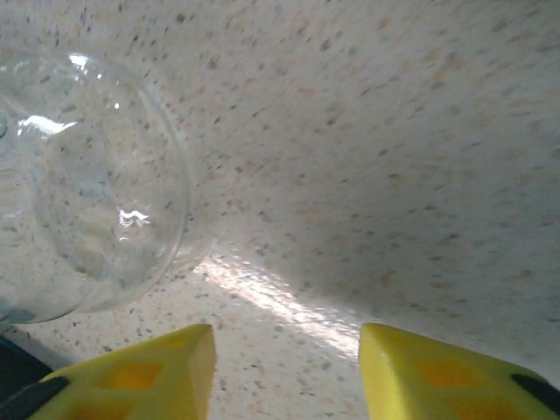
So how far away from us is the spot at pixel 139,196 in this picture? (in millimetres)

155 millimetres

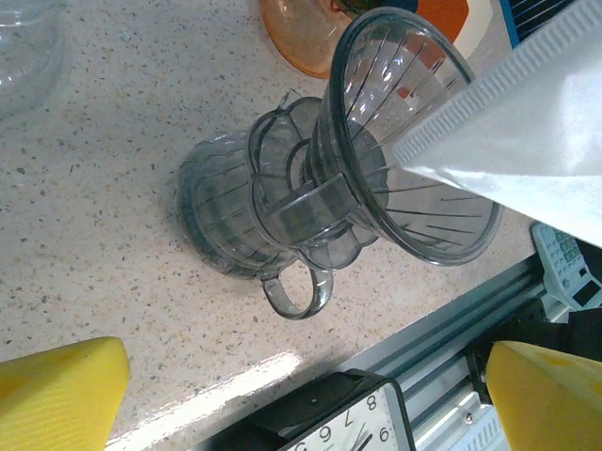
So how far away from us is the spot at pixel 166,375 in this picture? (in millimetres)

234 millimetres

